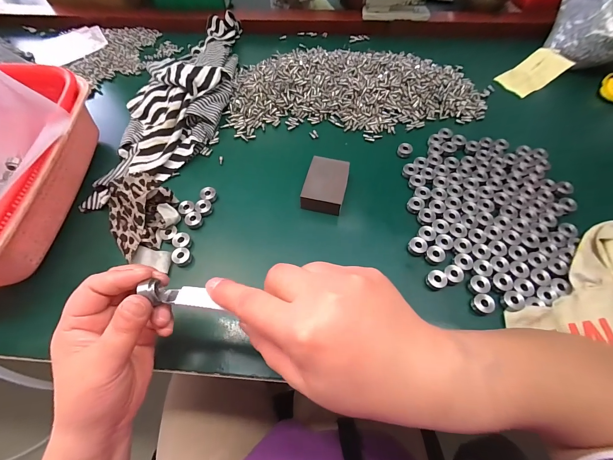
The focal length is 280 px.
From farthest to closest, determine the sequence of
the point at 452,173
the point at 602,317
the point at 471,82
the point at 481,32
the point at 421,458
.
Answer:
1. the point at 481,32
2. the point at 471,82
3. the point at 421,458
4. the point at 452,173
5. the point at 602,317

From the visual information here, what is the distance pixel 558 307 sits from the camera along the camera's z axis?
0.937 feet

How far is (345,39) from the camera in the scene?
1.806 feet

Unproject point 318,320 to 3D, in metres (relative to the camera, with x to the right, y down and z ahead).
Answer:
(0.006, 0.045, 0.141)

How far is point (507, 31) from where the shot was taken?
54.2 cm

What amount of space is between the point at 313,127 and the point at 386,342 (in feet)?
1.179

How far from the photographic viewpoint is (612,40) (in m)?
0.445

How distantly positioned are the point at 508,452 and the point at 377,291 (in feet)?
1.118

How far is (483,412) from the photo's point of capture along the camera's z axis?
15.0 centimetres

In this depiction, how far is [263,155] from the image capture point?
0.409 meters

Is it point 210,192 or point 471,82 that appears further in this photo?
point 471,82

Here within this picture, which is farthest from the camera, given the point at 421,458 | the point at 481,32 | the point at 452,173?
the point at 481,32

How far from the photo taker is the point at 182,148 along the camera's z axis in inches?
15.42

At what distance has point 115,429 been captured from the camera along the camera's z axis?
21.0cm

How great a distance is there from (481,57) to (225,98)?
471 millimetres

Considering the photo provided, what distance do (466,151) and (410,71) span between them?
17.1 cm

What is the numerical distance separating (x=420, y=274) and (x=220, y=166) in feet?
0.970

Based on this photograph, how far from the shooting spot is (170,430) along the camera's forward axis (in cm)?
44.1

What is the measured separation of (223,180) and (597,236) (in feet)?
1.510

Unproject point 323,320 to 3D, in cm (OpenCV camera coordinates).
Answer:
(0.9, 4.5, 14.0)

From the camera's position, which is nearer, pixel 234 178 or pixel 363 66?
pixel 234 178

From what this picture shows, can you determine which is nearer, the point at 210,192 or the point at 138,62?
the point at 210,192

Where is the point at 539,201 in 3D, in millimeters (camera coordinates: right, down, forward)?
(285, -35, 345)
